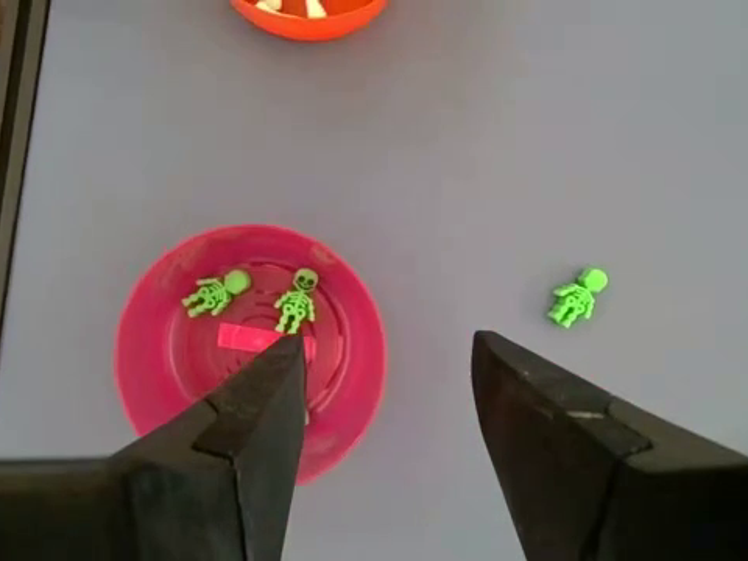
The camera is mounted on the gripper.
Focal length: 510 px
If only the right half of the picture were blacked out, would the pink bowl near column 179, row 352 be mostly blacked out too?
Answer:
No.
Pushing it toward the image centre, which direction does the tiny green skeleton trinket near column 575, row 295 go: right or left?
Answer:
Left.
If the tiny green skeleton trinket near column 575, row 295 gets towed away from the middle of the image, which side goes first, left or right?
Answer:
Right.
